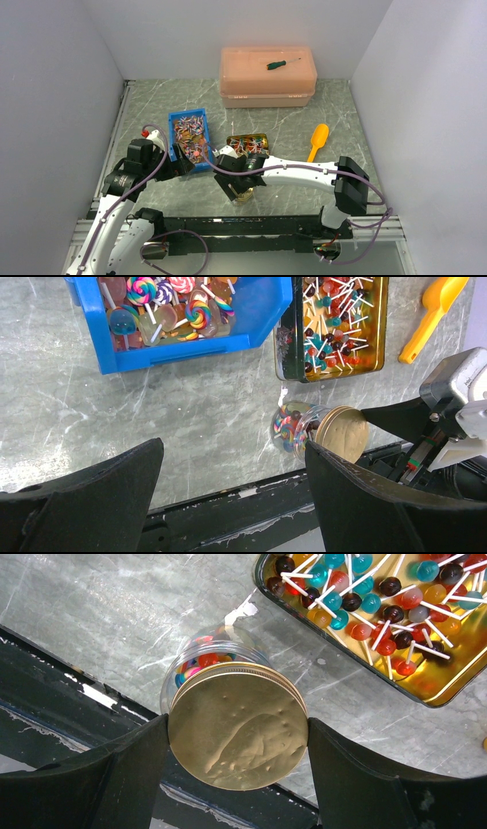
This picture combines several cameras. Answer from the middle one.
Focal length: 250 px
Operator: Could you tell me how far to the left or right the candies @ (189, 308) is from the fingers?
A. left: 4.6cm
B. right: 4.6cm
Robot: A
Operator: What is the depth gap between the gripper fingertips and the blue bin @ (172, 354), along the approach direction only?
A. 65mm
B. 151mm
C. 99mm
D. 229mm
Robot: C
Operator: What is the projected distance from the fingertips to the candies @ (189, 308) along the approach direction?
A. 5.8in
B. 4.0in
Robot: A
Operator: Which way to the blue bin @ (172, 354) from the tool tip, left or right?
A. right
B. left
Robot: B
